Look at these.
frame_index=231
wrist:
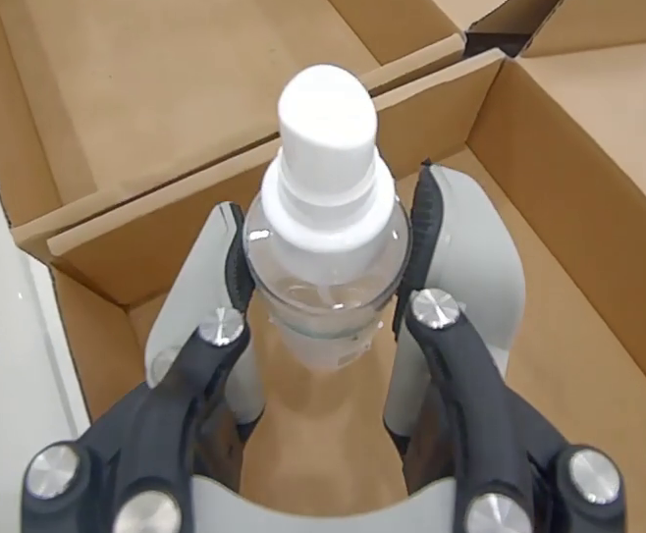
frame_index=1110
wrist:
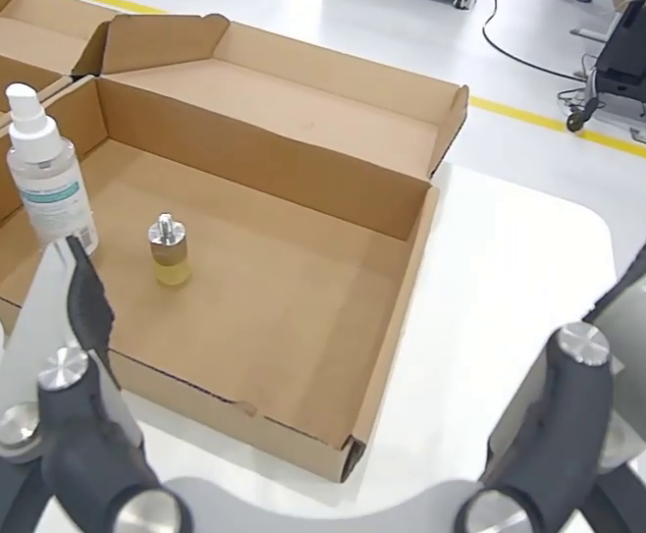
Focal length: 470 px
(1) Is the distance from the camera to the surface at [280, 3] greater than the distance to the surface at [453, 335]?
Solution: Yes
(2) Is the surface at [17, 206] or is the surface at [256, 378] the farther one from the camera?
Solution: surface at [17, 206]
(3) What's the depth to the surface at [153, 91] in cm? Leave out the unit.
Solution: 40.8
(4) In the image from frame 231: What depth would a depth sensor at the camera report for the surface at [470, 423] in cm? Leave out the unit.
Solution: 7.3
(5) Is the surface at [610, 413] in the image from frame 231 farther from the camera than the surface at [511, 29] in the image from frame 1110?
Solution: No
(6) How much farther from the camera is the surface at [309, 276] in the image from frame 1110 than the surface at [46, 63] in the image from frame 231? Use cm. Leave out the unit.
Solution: 10.0
